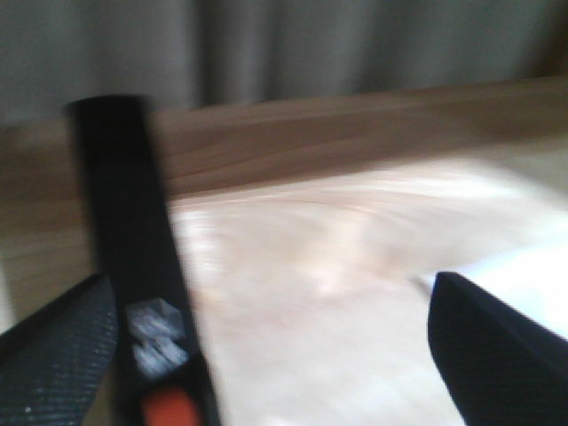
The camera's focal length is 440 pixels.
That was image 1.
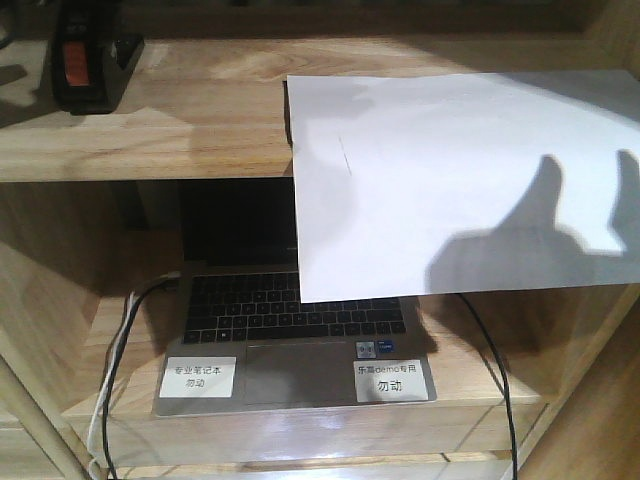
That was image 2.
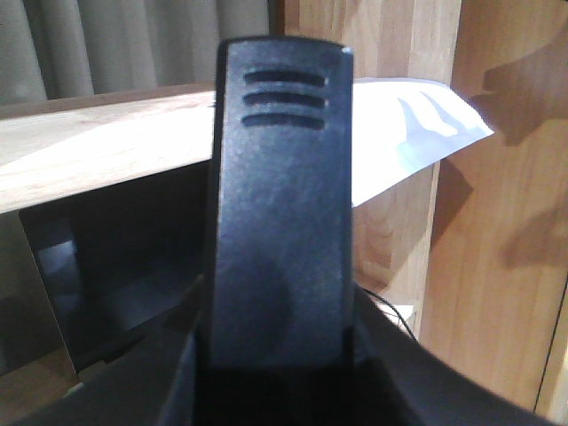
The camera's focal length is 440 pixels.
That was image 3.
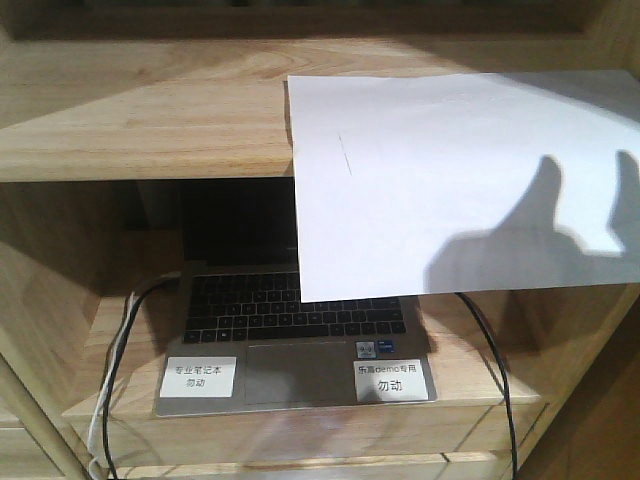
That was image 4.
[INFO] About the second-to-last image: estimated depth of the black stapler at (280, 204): 9.1 cm
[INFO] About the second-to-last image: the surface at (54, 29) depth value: 60.7 cm
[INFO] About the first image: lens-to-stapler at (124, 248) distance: 17.6 cm
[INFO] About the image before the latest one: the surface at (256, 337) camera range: 8.9 cm
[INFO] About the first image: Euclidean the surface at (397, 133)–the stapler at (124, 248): 24.9 cm
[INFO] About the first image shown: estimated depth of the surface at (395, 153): 33.4 cm
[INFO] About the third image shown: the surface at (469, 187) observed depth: 68.4 cm
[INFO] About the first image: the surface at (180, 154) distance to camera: 30.7 cm
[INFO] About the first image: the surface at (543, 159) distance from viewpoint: 35.3 cm
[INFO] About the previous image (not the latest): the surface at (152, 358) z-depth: 8.0 cm
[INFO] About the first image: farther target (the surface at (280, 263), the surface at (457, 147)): the surface at (457, 147)
